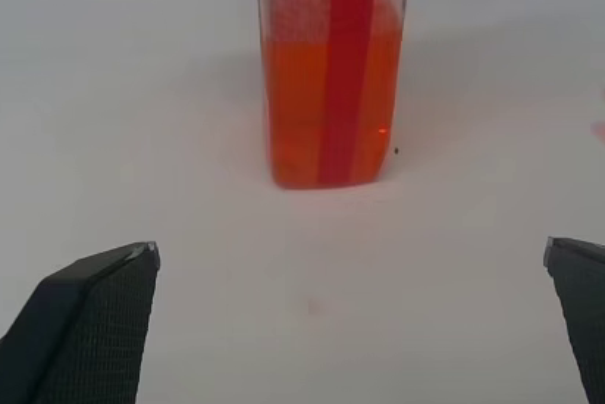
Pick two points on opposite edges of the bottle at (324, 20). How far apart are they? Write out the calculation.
Real span ≈ 4.2 cm
Edge pixels: (260, 20), (403, 20)
Apparent span = 403 - 260 = 143 px
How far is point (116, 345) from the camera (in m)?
0.082
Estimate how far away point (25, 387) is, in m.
0.061
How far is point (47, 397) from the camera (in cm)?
6.2
